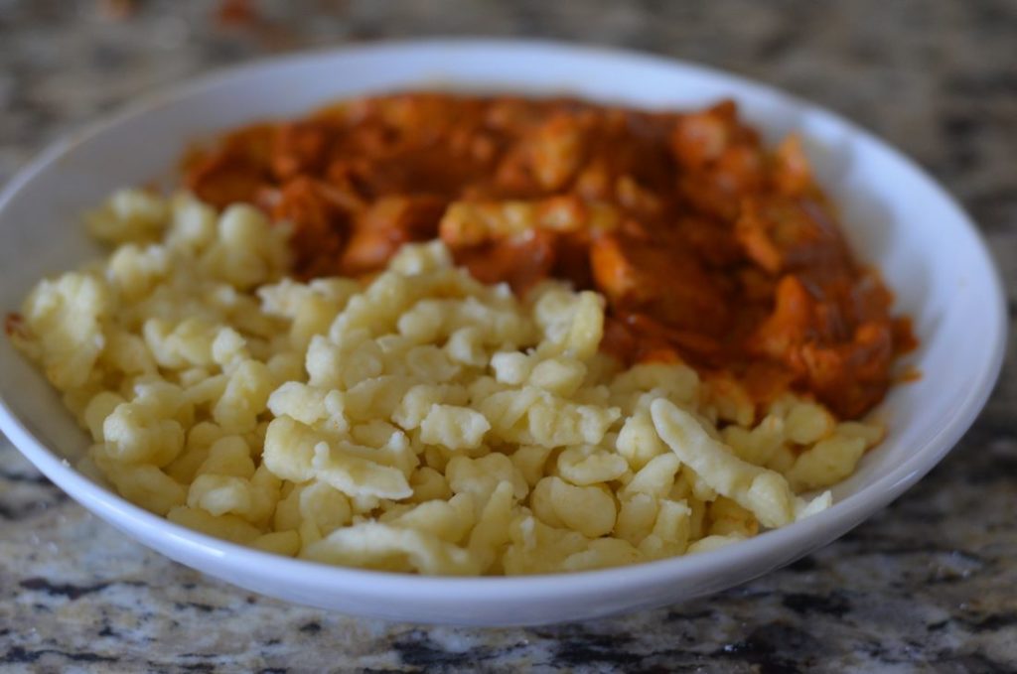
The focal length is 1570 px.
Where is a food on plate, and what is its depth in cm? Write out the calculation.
Location: (475, 338)
Opposite edges: (11, 338), (908, 333)
Size in pixels = sqrt((908 - 11)**2 + (338 - 333)**2) = 897 px
Physical size ~ 18.0 cm
Depth = focal length * physical size / size in pixels = 1570 * 18.0 / 897 = 31.5 cm
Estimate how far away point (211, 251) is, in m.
0.341
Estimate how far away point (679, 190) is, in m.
0.369
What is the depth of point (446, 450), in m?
0.286
